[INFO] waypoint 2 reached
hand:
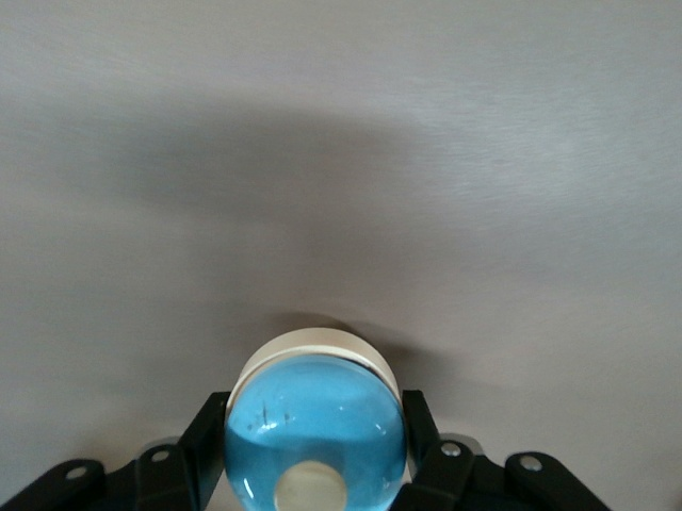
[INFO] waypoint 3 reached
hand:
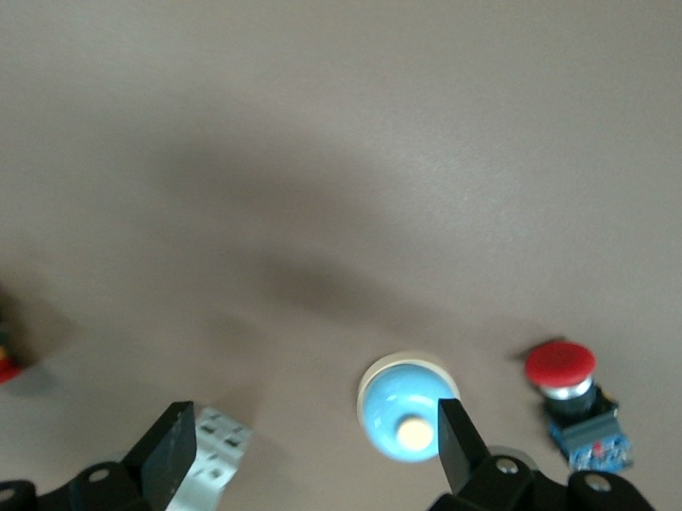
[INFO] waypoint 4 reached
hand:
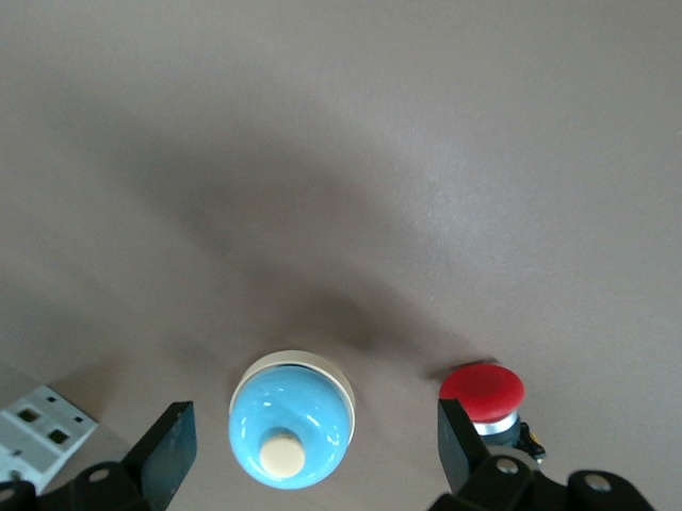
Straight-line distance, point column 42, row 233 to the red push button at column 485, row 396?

Looks like 0.223 m.

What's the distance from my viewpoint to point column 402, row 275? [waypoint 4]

Approximately 0.199 m.

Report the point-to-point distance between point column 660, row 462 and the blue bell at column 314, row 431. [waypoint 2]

It comes to 0.147 m.

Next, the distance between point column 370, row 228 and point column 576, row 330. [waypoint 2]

It comes to 0.086 m.

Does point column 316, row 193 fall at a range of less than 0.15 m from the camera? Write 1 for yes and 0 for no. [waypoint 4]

0

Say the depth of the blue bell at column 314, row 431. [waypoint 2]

Close to 0.117 m.

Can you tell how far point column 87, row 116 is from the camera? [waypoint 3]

That's 0.243 m.

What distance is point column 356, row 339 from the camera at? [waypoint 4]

0.206 m.

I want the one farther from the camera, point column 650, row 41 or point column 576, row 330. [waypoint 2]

The more distant is point column 576, row 330.

